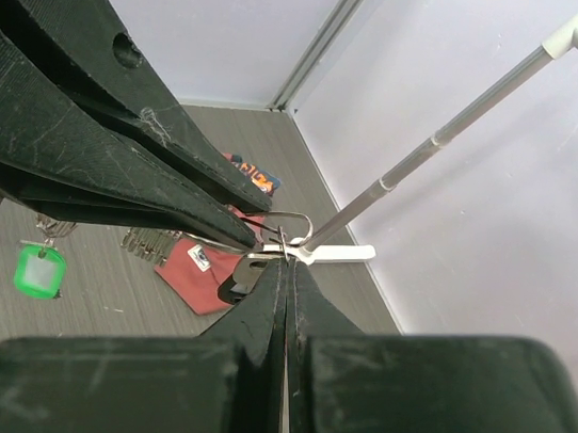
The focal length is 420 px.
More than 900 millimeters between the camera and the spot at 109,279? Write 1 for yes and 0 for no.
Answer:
0
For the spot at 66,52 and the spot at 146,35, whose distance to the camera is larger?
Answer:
the spot at 146,35
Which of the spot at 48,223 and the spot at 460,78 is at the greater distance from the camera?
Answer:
the spot at 460,78
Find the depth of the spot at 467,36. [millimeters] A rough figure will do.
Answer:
697 millimeters
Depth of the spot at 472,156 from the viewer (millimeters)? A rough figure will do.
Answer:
710 millimeters
